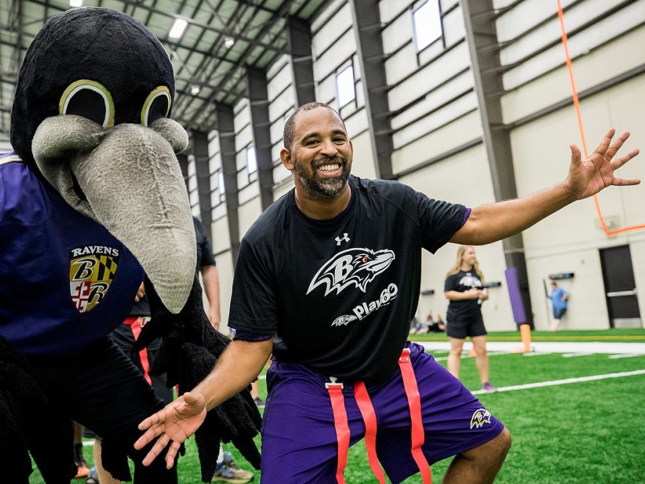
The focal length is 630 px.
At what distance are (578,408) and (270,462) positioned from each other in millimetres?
3806

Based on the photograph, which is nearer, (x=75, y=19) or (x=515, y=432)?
(x=75, y=19)

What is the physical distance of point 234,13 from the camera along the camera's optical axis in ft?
63.7

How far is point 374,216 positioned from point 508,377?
5640mm

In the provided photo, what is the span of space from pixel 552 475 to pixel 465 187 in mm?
12258

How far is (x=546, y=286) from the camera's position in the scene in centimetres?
1416

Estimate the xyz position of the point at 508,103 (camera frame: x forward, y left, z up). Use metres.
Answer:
(14.28, -4.14, 3.08)

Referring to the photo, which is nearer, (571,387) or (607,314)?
(571,387)

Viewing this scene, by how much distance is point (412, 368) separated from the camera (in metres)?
2.50

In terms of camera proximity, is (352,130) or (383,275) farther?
(352,130)

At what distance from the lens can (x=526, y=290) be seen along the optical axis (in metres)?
14.4

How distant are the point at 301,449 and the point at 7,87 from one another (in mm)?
28155

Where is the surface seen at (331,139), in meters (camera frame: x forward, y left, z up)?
(2.46, -0.03, 0.40)

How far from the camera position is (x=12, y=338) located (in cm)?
181

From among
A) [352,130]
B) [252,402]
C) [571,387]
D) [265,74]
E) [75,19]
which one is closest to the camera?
[75,19]

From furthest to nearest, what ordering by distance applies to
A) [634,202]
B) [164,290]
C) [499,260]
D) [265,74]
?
[265,74] → [499,260] → [634,202] → [164,290]

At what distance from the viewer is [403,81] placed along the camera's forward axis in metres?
16.6

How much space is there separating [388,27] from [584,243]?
25.2ft

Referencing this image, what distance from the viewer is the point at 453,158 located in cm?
1554

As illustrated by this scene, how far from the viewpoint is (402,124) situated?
16849 millimetres

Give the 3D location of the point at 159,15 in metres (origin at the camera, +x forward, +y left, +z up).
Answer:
(19.23, 5.06, 7.02)

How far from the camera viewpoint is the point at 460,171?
1540cm

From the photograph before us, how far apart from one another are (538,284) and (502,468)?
11257mm
